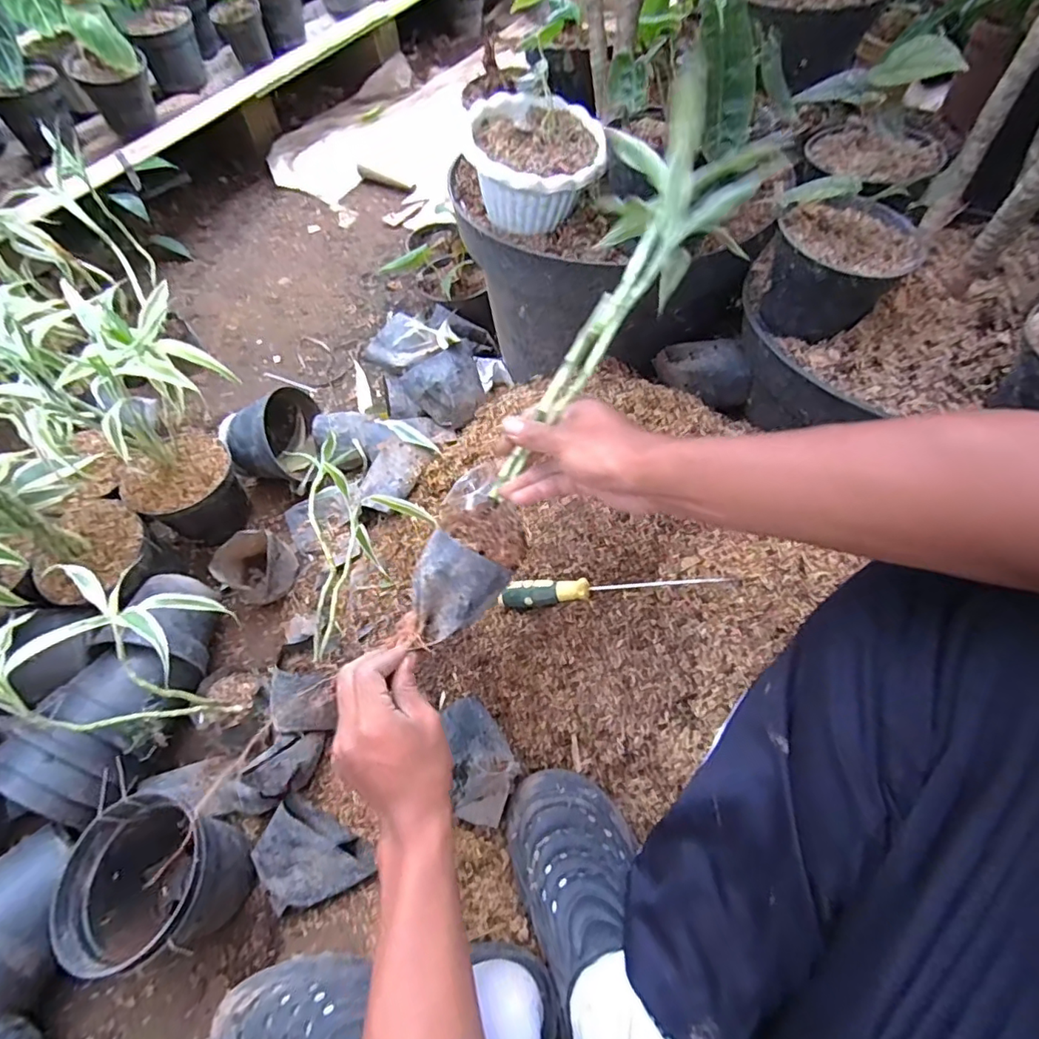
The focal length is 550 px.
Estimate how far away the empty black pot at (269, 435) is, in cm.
76.8
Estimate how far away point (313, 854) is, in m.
0.48
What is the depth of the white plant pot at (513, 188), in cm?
56.2
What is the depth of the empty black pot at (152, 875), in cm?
50.1
